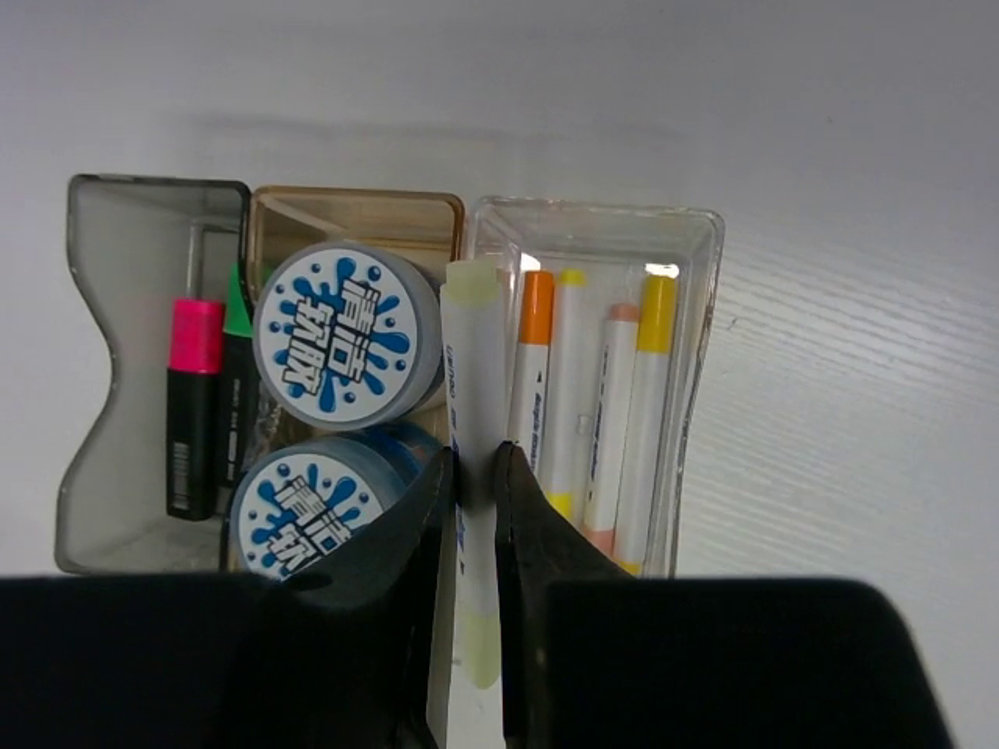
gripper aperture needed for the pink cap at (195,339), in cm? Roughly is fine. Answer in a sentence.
A grasp on the pink cap at (195,339) requires a jaw opening of about 2 centimeters.

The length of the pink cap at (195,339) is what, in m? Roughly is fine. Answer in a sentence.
Tip to tip, the pink cap at (195,339) measures about 0.03 meters.

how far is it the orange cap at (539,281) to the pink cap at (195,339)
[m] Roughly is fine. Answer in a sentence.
Between the orange cap at (539,281) and the pink cap at (195,339), the distance is 0.16 meters.

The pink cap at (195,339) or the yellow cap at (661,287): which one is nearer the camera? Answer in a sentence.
Of the pink cap at (195,339) and the yellow cap at (661,287), nearest the camera position is the yellow cap.

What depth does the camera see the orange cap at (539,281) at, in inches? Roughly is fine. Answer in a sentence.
In camera coordinates, the orange cap at (539,281) has a depth of 10 inches.

